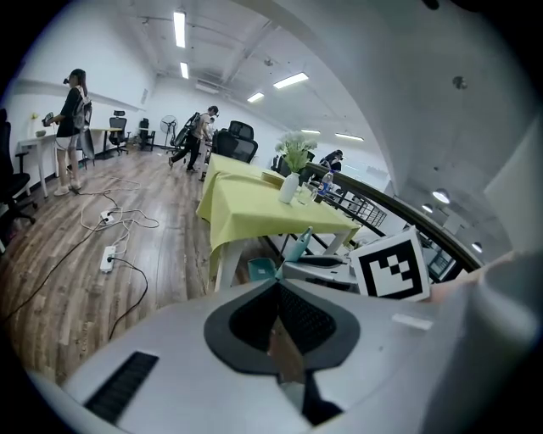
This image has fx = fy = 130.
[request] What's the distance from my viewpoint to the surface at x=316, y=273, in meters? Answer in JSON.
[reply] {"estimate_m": 0.16}
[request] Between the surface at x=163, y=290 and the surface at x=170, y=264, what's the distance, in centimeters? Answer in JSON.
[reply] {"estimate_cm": 22}
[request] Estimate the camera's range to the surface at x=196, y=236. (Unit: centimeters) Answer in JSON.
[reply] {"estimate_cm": 117}
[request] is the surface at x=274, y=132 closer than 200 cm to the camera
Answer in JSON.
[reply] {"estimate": false}
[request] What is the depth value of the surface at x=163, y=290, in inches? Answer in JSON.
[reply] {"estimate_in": 24}
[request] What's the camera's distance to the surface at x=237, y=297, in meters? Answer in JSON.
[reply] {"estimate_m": 0.07}
